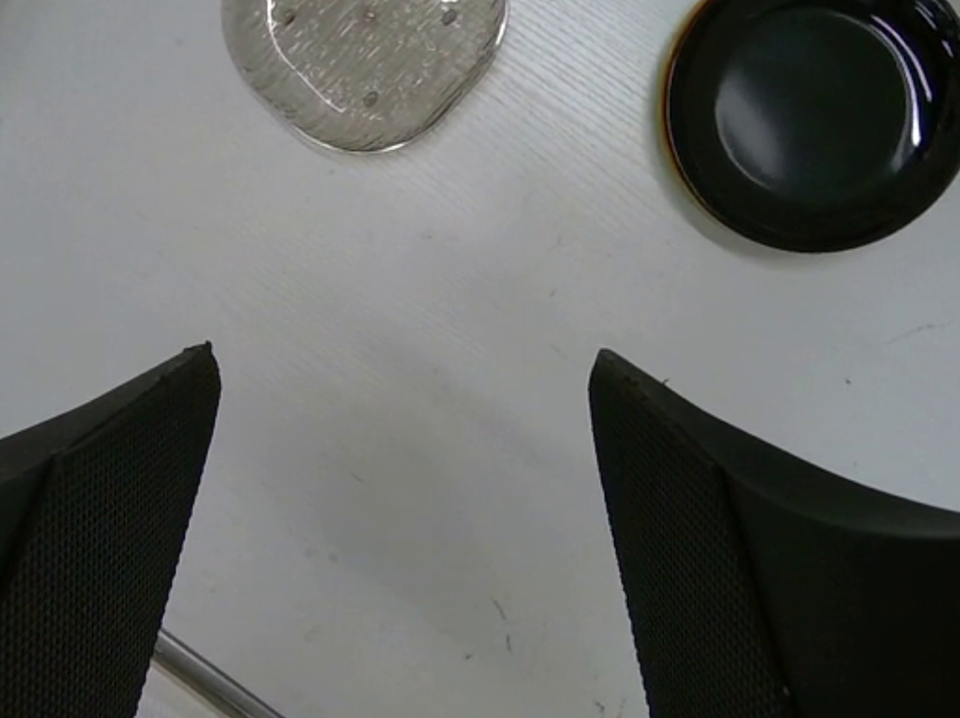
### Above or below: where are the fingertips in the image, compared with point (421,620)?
In the image, the fingertips are above point (421,620).

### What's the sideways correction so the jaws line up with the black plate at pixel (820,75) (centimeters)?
In the left-right direction, the black plate at pixel (820,75) is displaced from the claw by 20.3 cm right.

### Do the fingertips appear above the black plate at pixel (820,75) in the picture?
No.

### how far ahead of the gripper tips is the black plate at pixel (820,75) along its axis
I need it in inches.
Moving straight along its axis, the tool tip reaches the level of the black plate at pixel (820,75) after 9.3 in.

